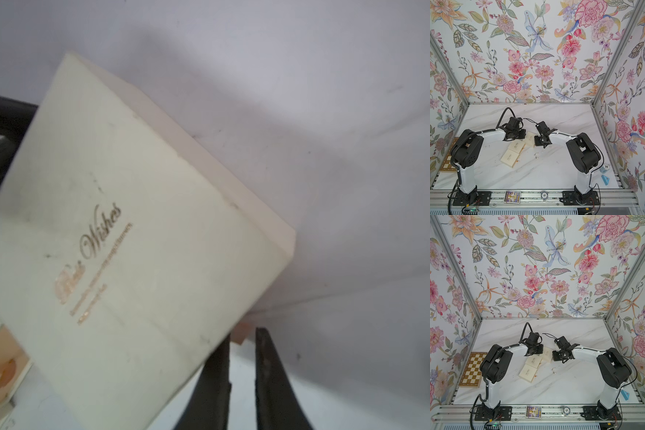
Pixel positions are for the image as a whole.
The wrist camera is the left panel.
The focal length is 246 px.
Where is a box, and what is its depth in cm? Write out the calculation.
Pixel: (125, 242)
Edges: (9, 168), (215, 349)
Size in the image = sqrt((215 - 9)^2 + (349 - 168)^2) = 274 px
True size: about 9.1 cm
Depth = focal length * true size / size in the image = 246 * 9.1 / 274 = 8.2 cm
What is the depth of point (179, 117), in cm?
10.6
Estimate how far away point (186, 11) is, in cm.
10.2
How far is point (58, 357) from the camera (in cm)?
8.6
